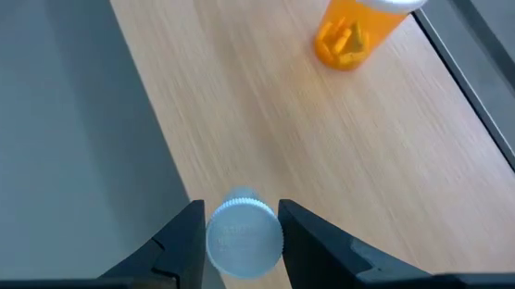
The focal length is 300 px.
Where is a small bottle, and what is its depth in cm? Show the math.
Position in the image: (243, 235)
Opposite edges: (216, 210), (273, 267)
Span in the image = √((273 - 216)² + (267 - 210)²) = 81 px
True span ≈ 2.7 cm
Depth = focal length × true span / span in the image = 300 × 2.7 / 81 = 10.0 cm
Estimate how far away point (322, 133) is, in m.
0.19
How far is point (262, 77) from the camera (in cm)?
20.2
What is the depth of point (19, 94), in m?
0.24
